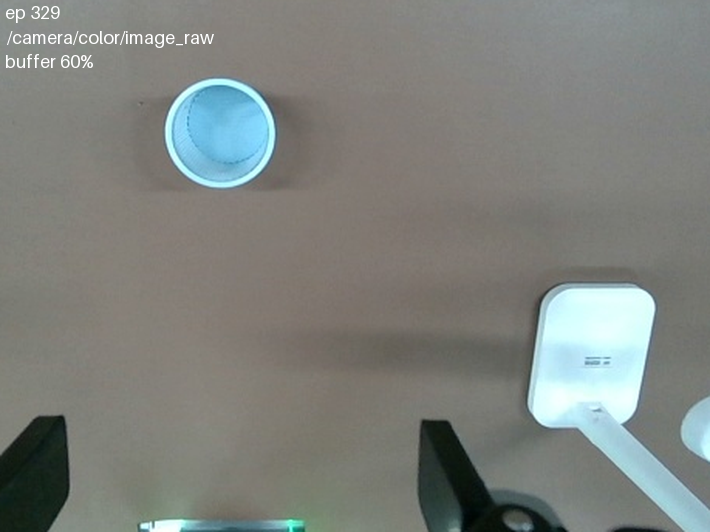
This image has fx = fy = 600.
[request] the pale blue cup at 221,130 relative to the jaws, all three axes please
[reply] left 51 millimeters, up 95 millimeters, forward 433 millimeters
